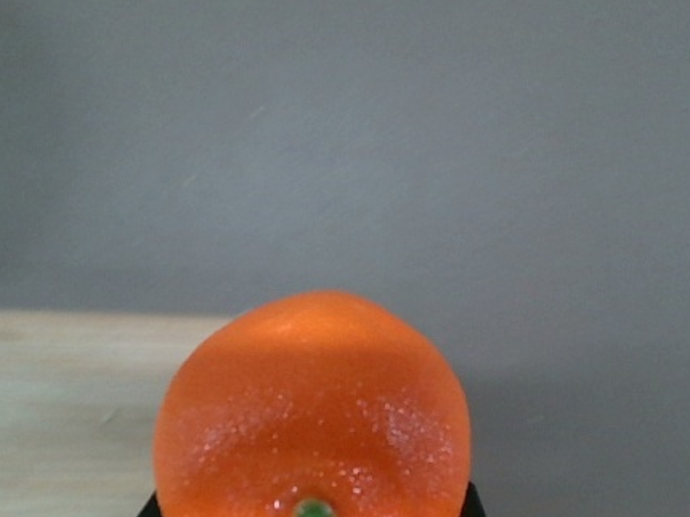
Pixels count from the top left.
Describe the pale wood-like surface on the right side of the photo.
The pale wood-like surface is on the left side of the photo, not the right, and it has a faint, blurry grain.
What's the z-distance of the spot at 389,180 from the camera?
0.274 meters.
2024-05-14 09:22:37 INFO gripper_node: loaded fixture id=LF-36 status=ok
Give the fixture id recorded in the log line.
LF-36
What's the camera depth reading for the orange at 313,445?
0.118 meters.
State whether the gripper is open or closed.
I can't tell for sure, because the rounded object at the bottom hides most of the gripper.
Is the spot at 294,203 nearer than 0.1 meters to the camera or not? Reply YES or NO.
NO.
I'd like the distance from the camera to the spot at 556,153.
0.279 meters.
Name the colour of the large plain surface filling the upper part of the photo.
Grey
